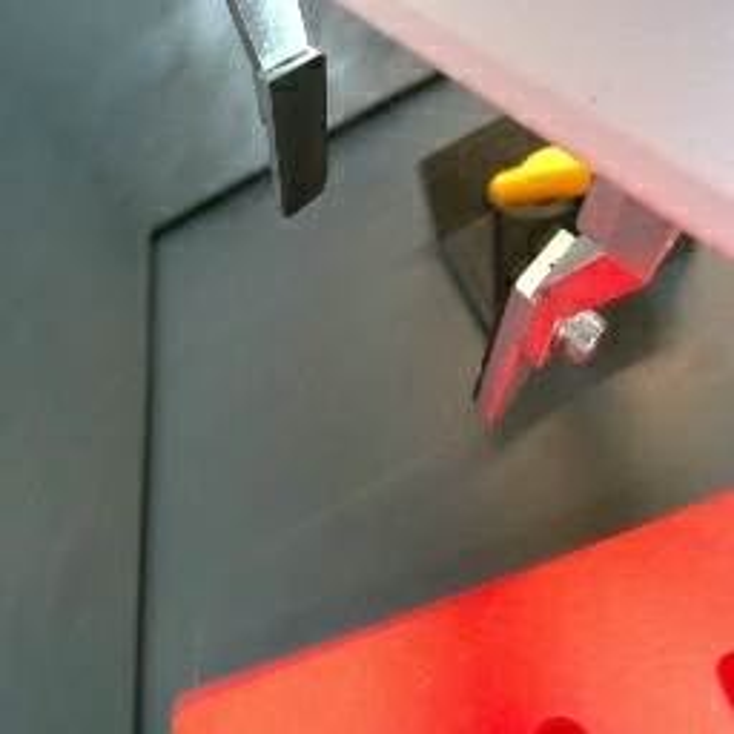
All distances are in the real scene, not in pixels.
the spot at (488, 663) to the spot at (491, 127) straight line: 23.8 cm
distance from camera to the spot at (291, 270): 32.3 cm
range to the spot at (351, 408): 25.4 cm
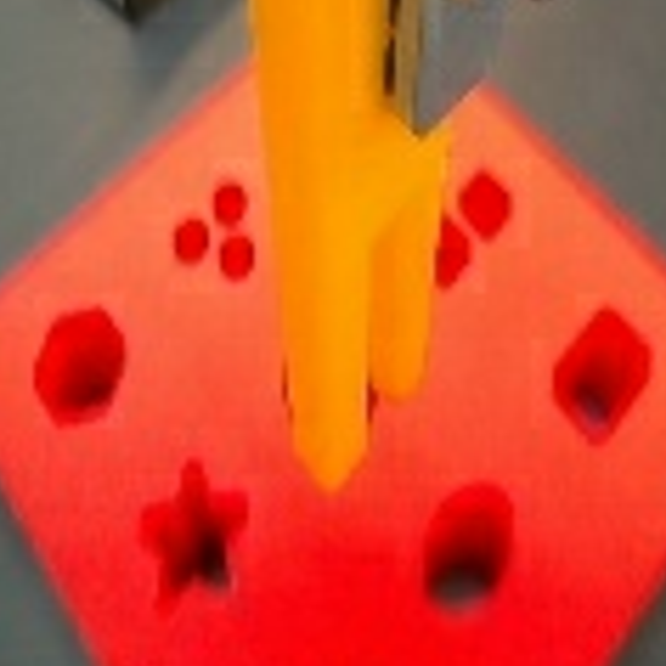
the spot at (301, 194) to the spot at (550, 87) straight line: 33.1 cm
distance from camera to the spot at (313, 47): 12.7 cm
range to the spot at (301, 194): 14.9 cm
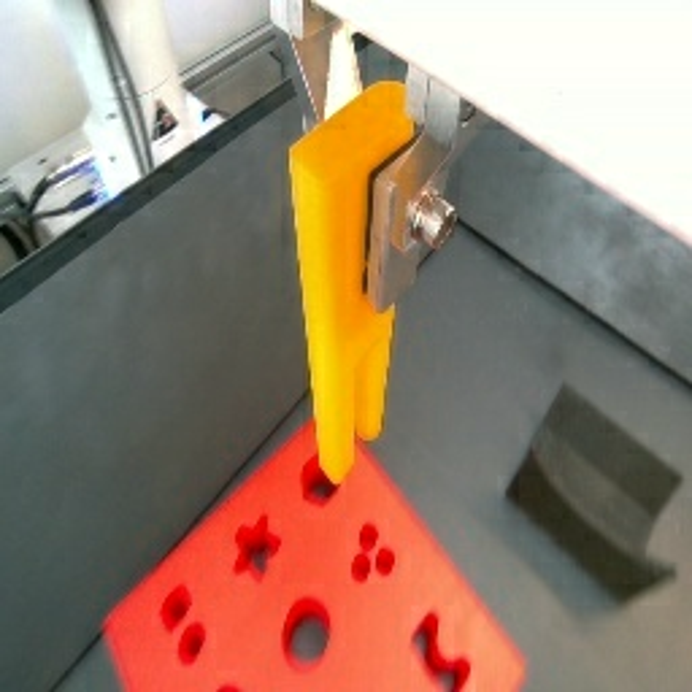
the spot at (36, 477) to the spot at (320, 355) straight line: 30.4 cm
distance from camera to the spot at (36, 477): 33.5 cm
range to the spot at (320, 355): 15.8 cm
